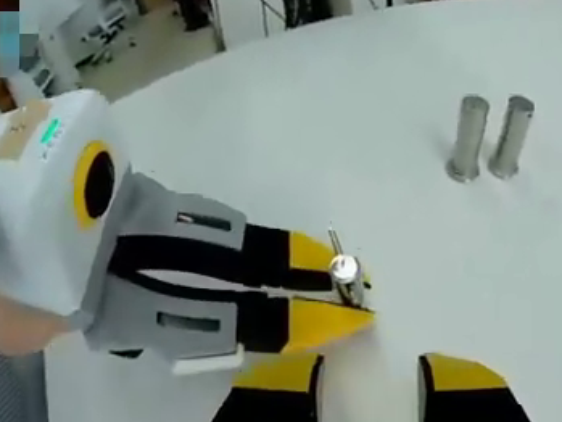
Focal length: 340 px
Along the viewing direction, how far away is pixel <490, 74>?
Depth: 31 centimetres.
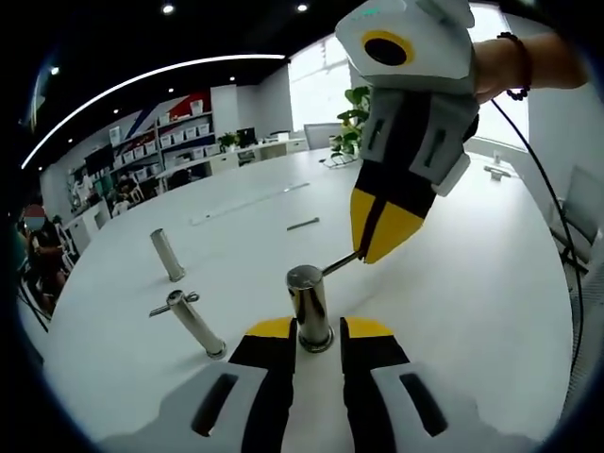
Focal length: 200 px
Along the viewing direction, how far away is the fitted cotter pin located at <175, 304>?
Depth: 9 centimetres.
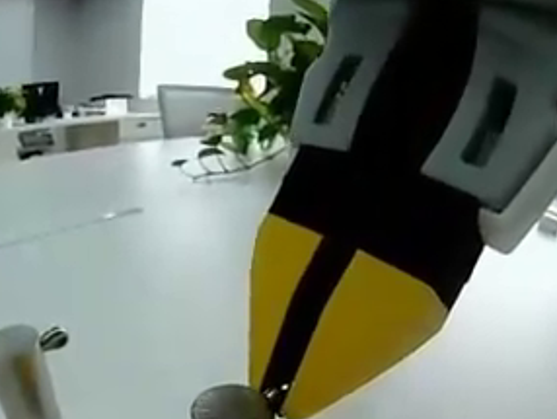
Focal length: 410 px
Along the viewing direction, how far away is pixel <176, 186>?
Depth: 60 centimetres.
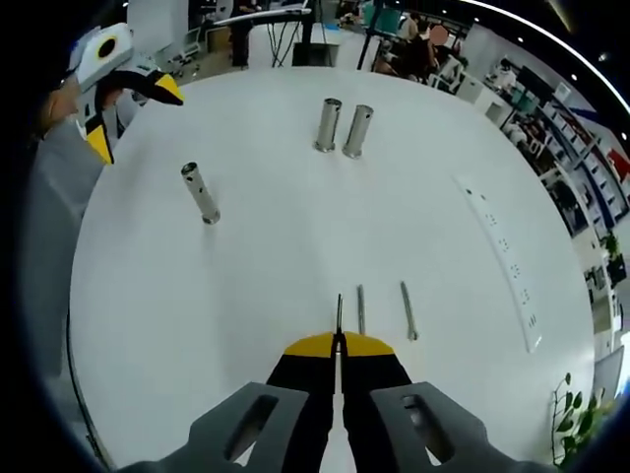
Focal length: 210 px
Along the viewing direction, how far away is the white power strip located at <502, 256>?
Depth: 21 centimetres.
